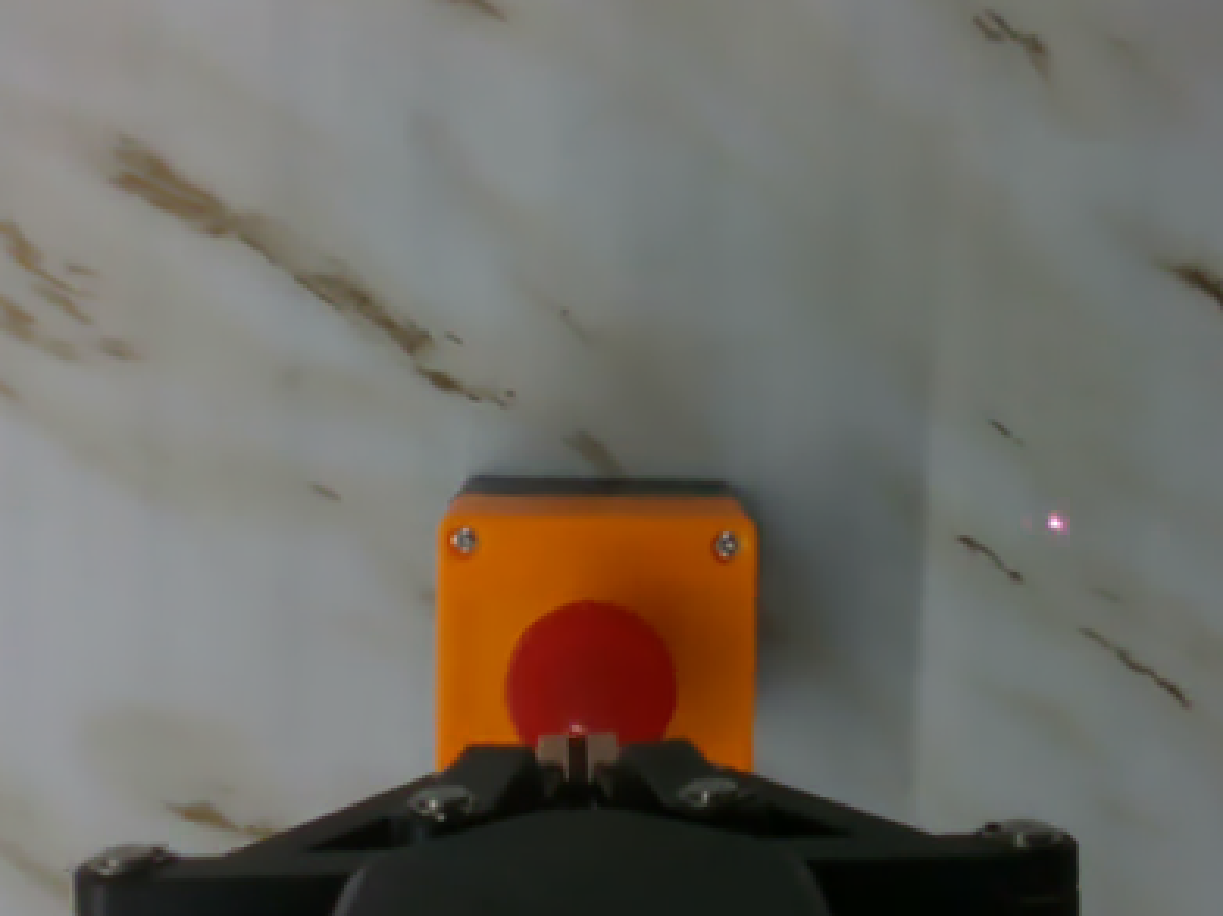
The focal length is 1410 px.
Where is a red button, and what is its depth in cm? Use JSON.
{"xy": [589, 683], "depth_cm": 31.1}
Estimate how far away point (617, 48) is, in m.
0.383
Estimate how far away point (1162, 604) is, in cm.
39.7
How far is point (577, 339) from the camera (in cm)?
39.0
